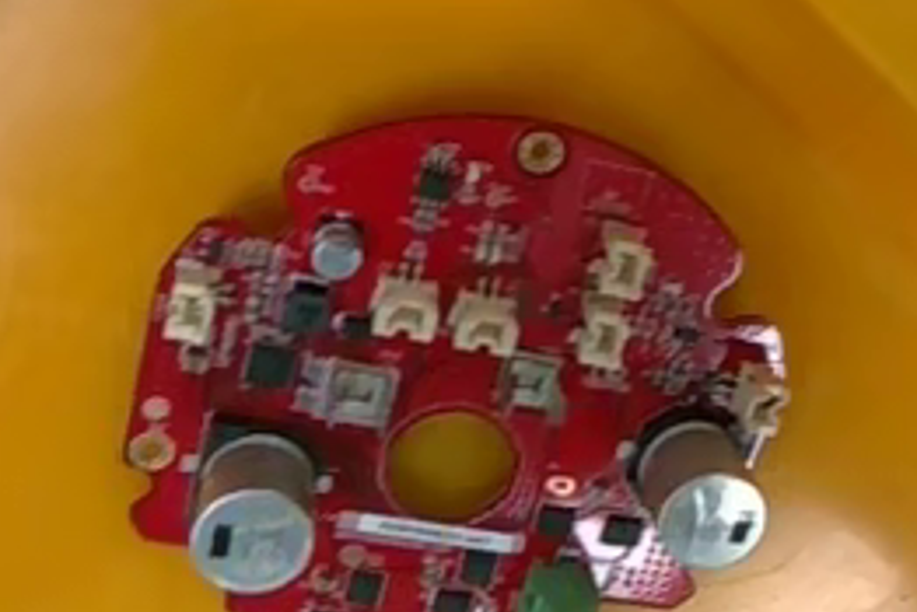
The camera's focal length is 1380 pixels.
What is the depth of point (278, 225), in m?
0.20
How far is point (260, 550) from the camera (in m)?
0.18
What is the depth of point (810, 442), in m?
0.22
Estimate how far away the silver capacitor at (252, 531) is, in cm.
18.5
